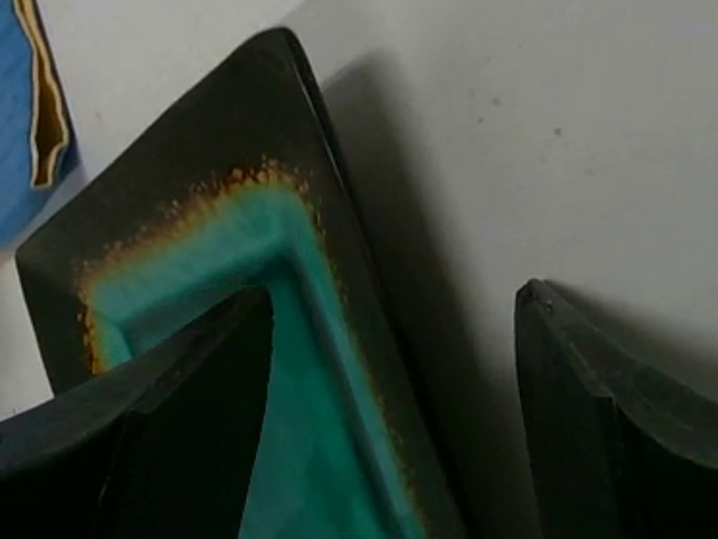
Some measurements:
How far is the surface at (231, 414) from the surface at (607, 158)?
~75 millimeters
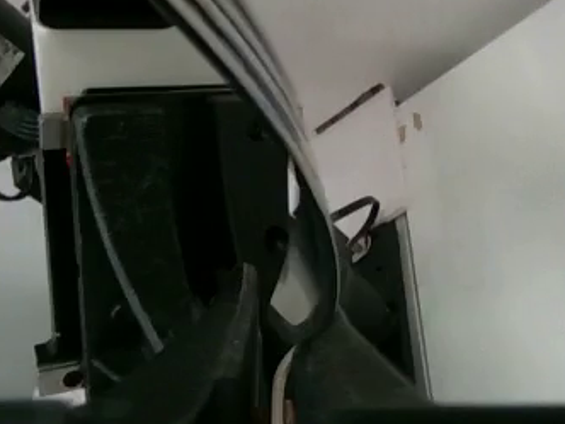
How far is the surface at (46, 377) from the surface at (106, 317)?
~48 millimeters
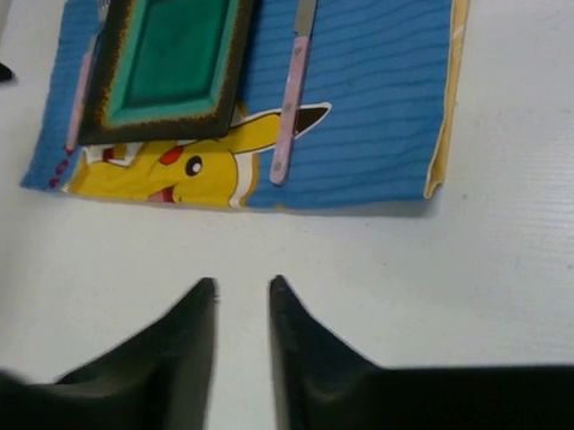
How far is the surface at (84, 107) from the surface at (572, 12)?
~423 millimeters
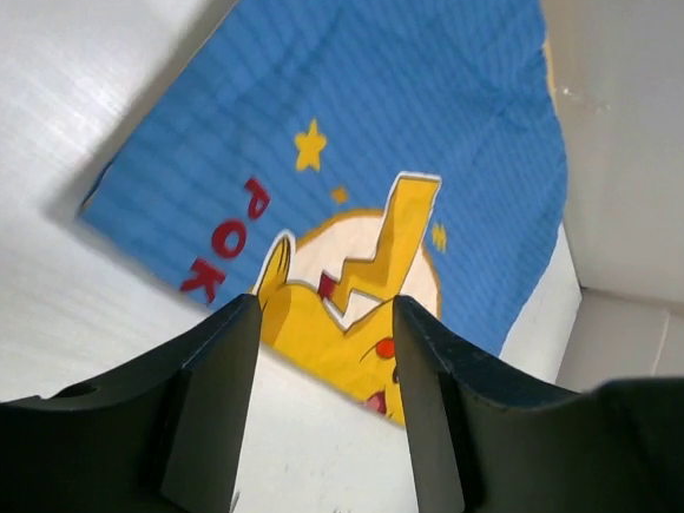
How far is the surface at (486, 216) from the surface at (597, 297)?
~654 millimeters
